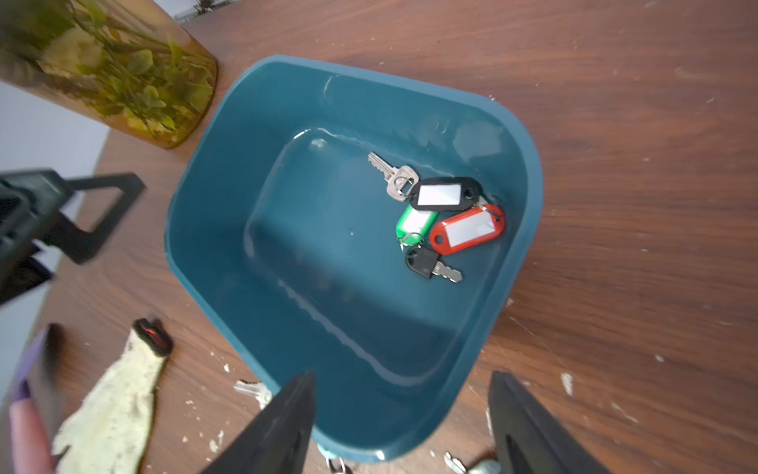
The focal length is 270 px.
> How far do the arm's fingertips sit from the green-tagged key at (414,224)?
About 11.2cm
> Along the approach direction, how far is the red-tagged key at (472,228) past the fingertips?
About 9.3cm
> Distance of the black-tagged key at (435,193) from the lens?
About 18.6cm
> To center the black-tagged key at (435,193) on the gripper's axis, what sideways and vertical motion is required?
3.2cm right; 3.0cm up
> left/right + up/down from the tool axis to the red-tagged key at (472,228)
5.3cm right; 1.6cm up
